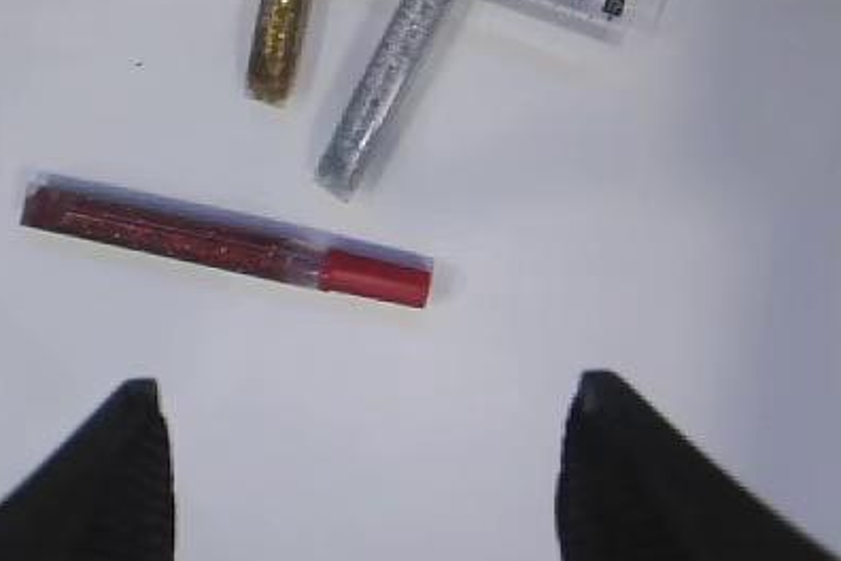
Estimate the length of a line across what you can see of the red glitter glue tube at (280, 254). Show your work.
Physical size ≈ 12.9 cm
Endpoints: (28, 199), (430, 287)
Size in pixels = √((430 − 28)² + (287 − 199)²) = 412 px
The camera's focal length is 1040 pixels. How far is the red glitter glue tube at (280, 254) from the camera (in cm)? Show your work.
Depth = focal length × physical size / size in pixels = 1040 × 12.9 / 412 = 32.6 cm
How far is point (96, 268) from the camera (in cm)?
34.0
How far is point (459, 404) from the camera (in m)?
0.328
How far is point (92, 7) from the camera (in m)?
0.327
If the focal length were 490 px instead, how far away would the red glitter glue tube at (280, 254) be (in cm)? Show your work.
Depth = focal length × physical size / size in pixels = 490 × 12.9 / 412 = 15.3 cm
